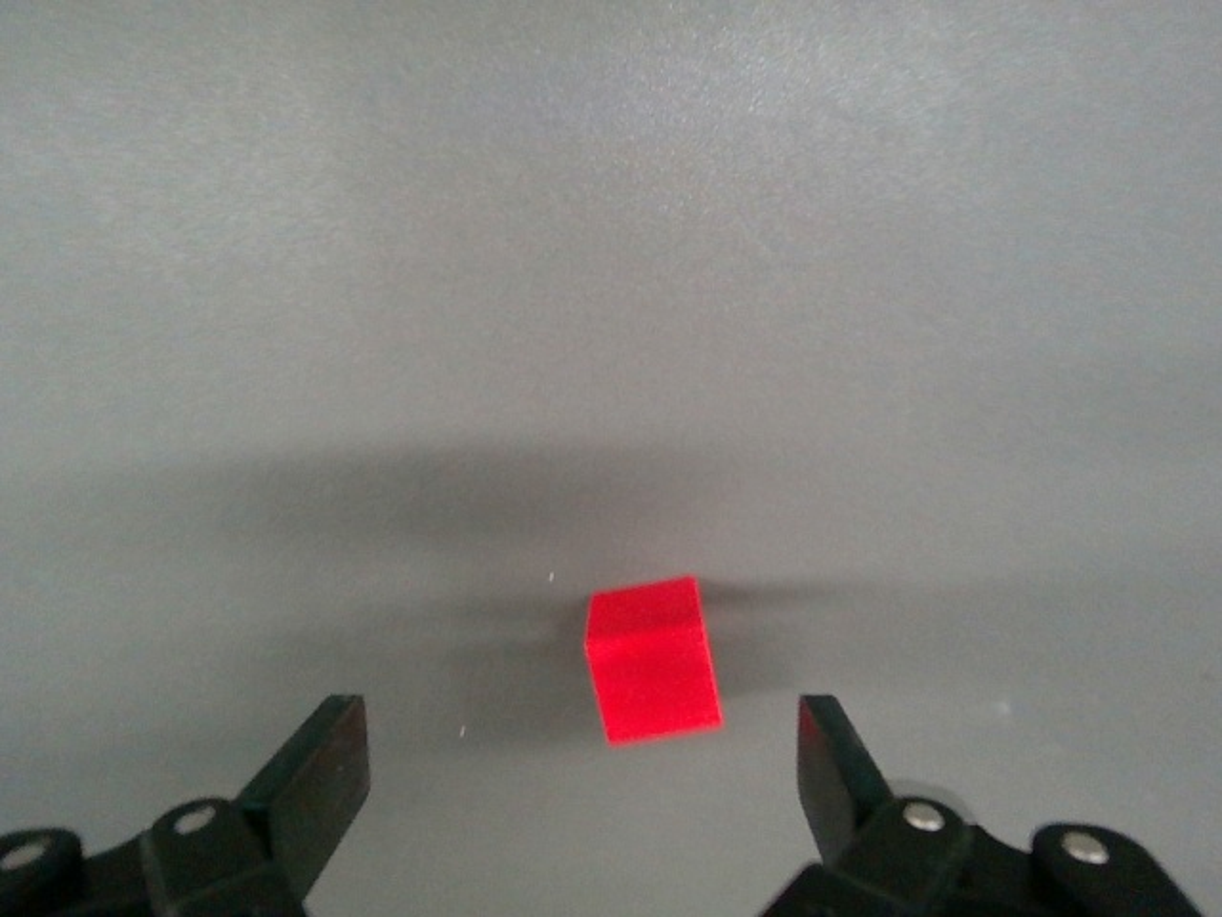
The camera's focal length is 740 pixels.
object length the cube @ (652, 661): 1.9 inches
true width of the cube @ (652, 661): 1.3 inches
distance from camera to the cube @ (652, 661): 8.1 inches
